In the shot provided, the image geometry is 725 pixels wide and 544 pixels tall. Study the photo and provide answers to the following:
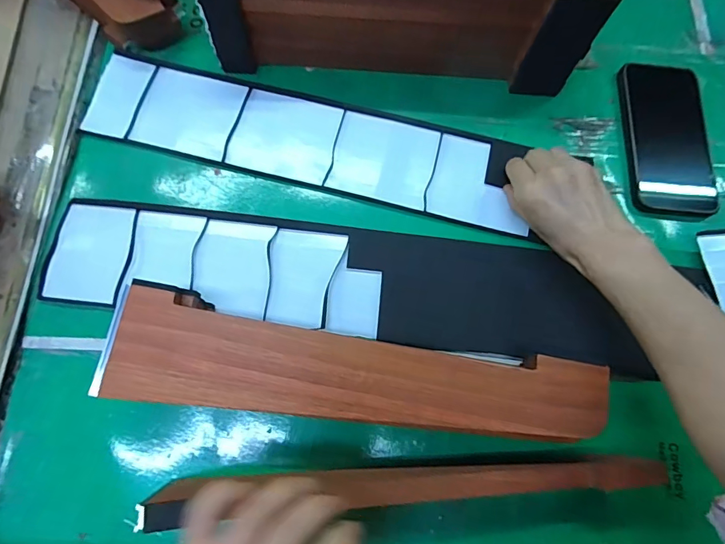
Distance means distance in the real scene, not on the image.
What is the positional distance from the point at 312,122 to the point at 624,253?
0.955 feet

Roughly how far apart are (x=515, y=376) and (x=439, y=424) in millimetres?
65

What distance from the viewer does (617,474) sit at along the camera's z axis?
0.991ft

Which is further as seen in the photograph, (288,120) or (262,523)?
(288,120)

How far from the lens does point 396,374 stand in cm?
29.6

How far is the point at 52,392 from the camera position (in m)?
0.34

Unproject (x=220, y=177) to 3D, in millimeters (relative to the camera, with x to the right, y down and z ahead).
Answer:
(-135, -90, 398)

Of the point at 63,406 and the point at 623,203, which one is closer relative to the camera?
the point at 63,406

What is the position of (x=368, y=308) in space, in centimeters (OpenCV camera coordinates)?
(0.5, 3.2, 36.8)

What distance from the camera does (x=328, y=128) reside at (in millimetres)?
416

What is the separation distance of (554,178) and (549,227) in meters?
0.04

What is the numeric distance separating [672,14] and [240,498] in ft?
2.09

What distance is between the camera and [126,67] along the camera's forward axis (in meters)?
0.42

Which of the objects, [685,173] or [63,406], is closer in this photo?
[63,406]

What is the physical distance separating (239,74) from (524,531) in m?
0.49

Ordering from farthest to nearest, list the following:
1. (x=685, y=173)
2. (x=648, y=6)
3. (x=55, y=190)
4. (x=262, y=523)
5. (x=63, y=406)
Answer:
(x=648, y=6) → (x=685, y=173) → (x=55, y=190) → (x=63, y=406) → (x=262, y=523)

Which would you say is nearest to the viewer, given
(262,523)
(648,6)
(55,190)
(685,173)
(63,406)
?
(262,523)

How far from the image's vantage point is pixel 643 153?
42.2 centimetres

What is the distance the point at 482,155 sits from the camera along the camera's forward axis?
1.383 feet

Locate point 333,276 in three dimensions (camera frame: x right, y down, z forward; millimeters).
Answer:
(-26, 4, 370)

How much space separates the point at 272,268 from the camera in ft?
1.22

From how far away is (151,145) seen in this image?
403mm

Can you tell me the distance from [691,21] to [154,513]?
0.69 metres
